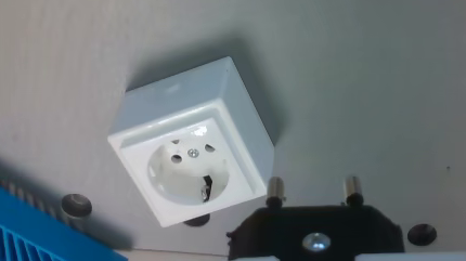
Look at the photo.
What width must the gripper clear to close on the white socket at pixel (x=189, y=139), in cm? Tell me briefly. The real-world width of the white socket at pixel (x=189, y=139) is close to 7.4cm.
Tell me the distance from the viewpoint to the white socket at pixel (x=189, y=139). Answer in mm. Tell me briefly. The white socket at pixel (x=189, y=139) appears at a camera distance of 324mm.
